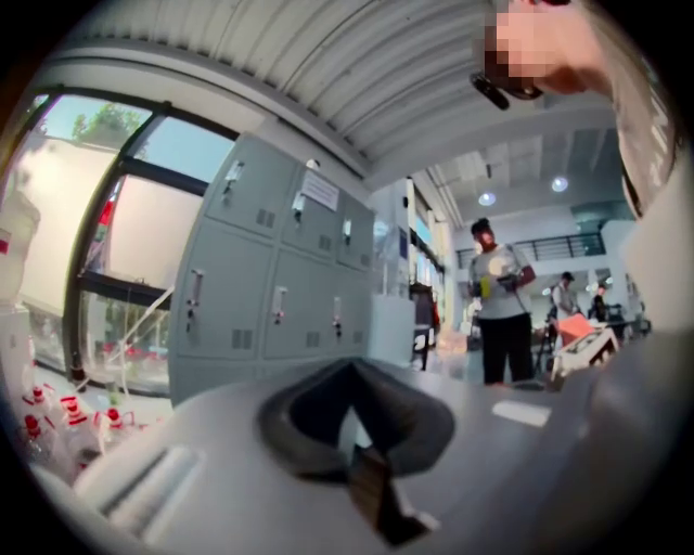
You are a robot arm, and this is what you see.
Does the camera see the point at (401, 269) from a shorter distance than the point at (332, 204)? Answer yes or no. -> no
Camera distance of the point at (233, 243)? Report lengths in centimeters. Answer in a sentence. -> The depth of the point at (233, 243) is 48.6 centimetres.
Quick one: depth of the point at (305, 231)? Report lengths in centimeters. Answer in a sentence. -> The distance from the camera to the point at (305, 231) is 70.1 centimetres.
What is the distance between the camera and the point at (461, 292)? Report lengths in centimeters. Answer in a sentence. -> In this image, the depth of the point at (461, 292) is roughly 570.4 centimetres.
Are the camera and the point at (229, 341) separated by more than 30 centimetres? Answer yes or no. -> yes
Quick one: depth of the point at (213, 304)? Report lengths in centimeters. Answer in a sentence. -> In this image, the depth of the point at (213, 304) is roughly 42.7 centimetres.
